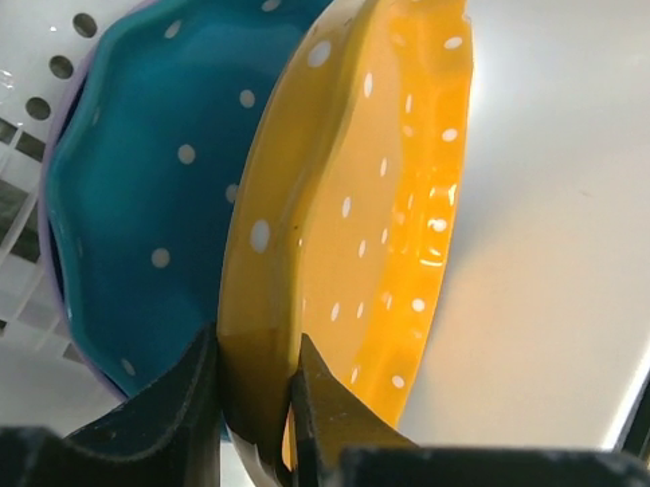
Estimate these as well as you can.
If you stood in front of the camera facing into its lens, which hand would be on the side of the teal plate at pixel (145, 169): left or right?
Right.
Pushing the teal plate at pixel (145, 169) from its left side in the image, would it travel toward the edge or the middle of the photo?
The middle.
